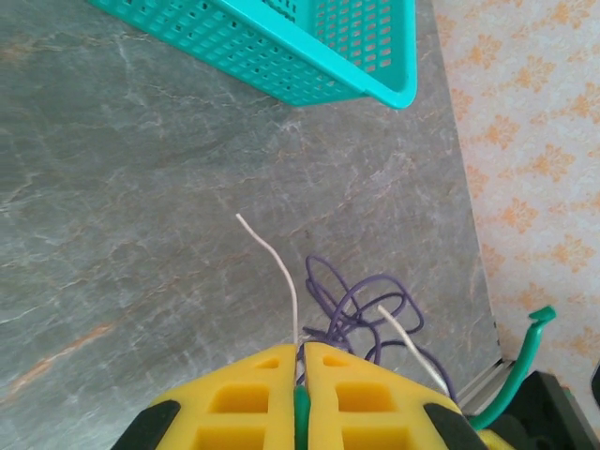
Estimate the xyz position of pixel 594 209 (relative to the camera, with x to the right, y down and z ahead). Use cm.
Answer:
(43.3, -2.4, 52.8)

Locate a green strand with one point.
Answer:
(301, 408)

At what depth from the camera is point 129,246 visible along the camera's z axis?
235mm

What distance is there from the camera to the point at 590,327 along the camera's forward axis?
543 millimetres

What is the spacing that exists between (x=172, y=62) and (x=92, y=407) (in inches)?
9.27

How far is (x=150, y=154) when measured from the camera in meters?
0.25

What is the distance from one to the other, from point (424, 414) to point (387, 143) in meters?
0.41

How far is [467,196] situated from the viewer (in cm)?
56.7

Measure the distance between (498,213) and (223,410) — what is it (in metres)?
0.66

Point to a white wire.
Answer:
(284,271)

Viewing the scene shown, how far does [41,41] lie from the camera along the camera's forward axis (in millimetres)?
219

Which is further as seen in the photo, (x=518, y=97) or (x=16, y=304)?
(x=518, y=97)

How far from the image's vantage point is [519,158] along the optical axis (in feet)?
1.95

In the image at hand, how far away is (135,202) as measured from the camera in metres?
0.24

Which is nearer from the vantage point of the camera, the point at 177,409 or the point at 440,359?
the point at 177,409

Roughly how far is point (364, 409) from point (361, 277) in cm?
31.0

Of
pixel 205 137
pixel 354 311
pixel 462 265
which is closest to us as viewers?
pixel 205 137

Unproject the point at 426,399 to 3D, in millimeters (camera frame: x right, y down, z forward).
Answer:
(23, 31, 65)

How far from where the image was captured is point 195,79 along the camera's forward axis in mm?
284
